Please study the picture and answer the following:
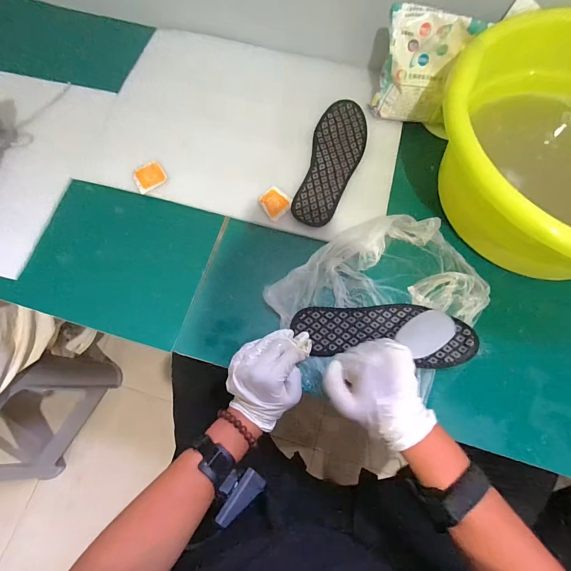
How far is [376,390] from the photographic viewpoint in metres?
0.35

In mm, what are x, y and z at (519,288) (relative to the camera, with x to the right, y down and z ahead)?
(349, 5, 496)

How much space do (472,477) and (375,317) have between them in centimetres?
21.1

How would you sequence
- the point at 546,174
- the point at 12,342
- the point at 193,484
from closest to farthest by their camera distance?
1. the point at 193,484
2. the point at 546,174
3. the point at 12,342

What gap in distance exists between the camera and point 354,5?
2.027ft

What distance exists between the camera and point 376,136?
22.26 inches

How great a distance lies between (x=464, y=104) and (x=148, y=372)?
1.19 metres

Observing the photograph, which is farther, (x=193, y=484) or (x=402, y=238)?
(x=402, y=238)

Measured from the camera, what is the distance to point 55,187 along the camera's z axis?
0.56 meters

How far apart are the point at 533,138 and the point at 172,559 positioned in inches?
28.11

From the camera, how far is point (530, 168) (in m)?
0.49

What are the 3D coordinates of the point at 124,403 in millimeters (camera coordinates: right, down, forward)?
(-563, 414, 1159)

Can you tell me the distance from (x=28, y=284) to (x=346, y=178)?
51.0cm

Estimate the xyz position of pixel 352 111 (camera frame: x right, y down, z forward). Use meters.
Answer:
(0.117, -0.303, 0.578)

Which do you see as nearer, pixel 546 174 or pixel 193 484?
pixel 193 484

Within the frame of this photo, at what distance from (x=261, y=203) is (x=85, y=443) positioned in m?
1.07

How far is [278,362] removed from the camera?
1.349 ft

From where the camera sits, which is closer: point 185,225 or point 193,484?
point 193,484

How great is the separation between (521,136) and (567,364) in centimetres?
33.9

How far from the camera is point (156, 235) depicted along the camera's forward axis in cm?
52.0

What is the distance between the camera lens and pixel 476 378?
45.9cm

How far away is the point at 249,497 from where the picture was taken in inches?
15.73

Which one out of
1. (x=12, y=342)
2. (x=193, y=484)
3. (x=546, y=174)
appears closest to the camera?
(x=193, y=484)
